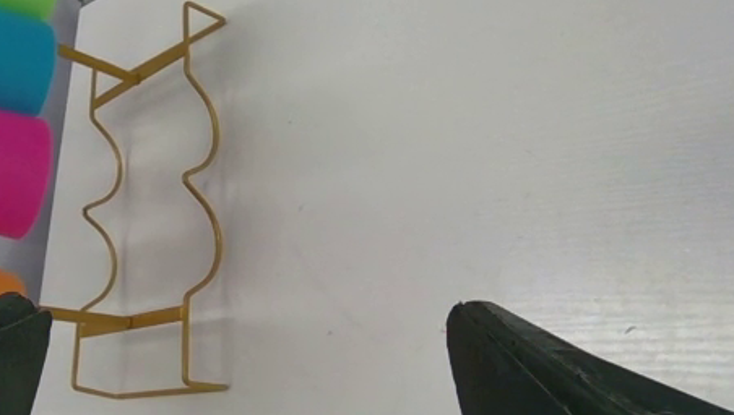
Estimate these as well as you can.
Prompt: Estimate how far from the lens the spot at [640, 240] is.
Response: About 0.402 meters

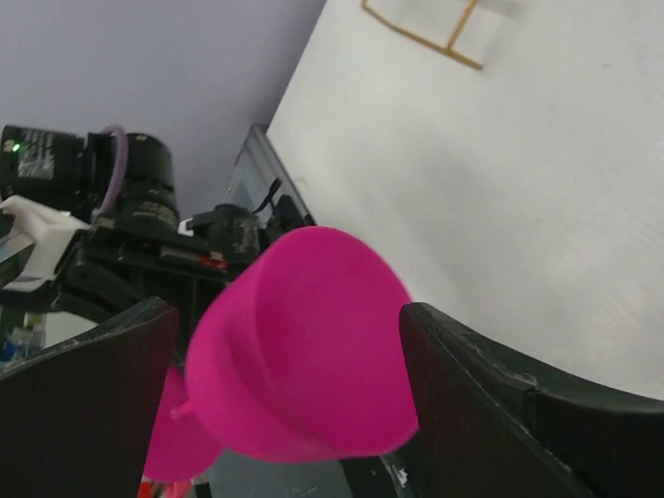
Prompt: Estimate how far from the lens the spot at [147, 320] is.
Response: About 0.113 meters

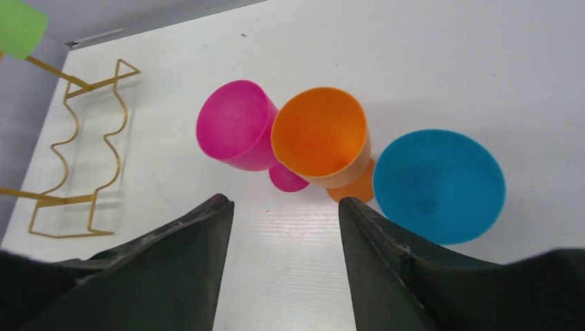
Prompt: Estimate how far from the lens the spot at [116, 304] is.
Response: About 0.054 meters

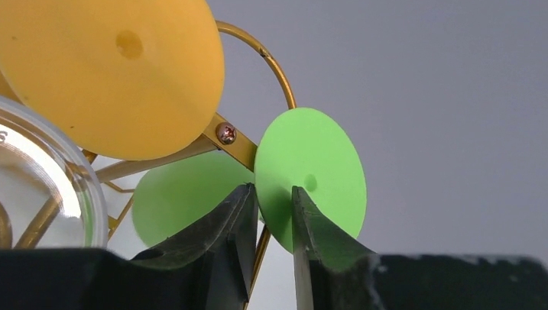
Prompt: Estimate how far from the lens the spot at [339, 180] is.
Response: About 0.167 meters

